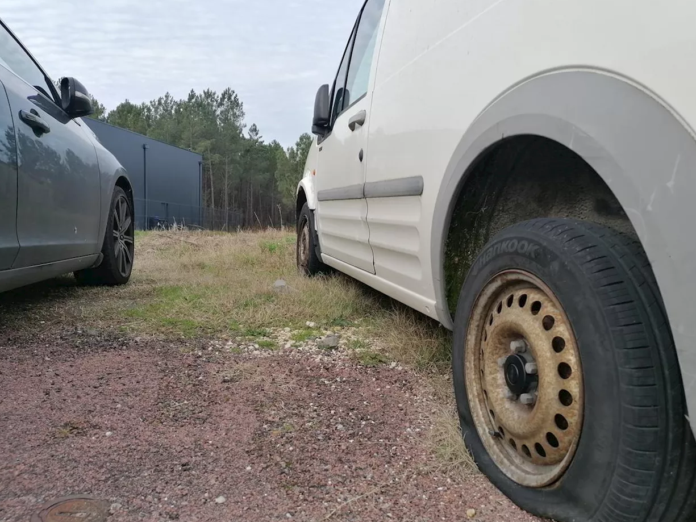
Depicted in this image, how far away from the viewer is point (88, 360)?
2.50 metres

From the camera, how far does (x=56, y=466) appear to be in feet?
5.10

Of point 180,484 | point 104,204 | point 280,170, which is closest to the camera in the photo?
point 180,484

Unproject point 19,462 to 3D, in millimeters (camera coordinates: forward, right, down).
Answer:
(1575, -1019, 623)

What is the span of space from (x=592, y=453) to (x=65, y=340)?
107 inches

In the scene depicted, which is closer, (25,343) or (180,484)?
(180,484)

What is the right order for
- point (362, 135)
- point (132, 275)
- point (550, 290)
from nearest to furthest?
point (550, 290), point (362, 135), point (132, 275)

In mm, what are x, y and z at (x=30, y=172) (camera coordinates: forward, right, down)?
(2666, -1664, -465)

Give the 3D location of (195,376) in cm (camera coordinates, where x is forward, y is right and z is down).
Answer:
(233, -70, 53)

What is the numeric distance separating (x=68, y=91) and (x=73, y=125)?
25 centimetres

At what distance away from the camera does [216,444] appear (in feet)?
5.62

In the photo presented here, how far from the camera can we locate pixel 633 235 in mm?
1224

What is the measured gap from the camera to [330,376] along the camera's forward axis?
2.37 meters

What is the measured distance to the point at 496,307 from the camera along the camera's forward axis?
1499 mm

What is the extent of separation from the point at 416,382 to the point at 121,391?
1273 millimetres

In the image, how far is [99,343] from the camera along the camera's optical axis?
9.09ft

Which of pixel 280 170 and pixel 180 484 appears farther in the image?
pixel 280 170

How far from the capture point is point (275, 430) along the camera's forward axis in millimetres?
1820

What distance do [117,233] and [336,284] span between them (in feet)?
6.46

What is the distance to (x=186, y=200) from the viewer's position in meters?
29.9

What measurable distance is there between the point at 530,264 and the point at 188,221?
2915cm

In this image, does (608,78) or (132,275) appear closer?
(608,78)

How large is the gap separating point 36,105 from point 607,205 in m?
3.03
